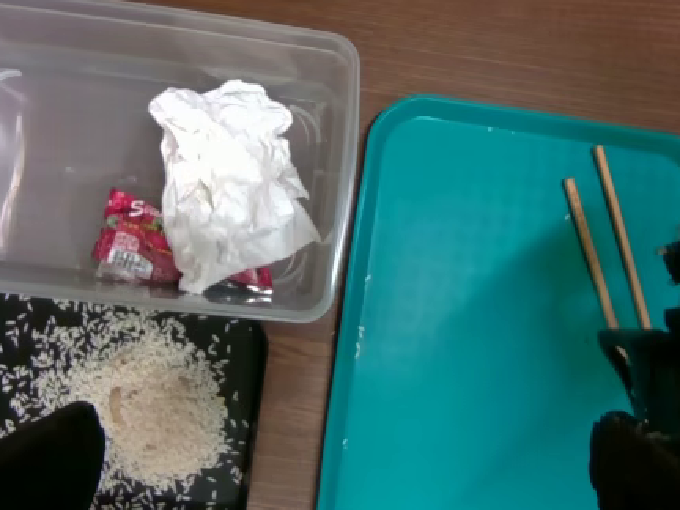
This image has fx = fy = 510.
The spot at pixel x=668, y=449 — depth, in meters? 0.075 meters
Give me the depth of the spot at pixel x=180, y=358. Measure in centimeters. 40.7 centimeters
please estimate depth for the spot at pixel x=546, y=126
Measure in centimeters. 42.7 centimeters
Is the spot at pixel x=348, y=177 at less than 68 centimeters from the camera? yep
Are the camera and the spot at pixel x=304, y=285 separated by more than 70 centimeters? nope
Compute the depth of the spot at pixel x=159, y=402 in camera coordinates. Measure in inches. 15.9 inches
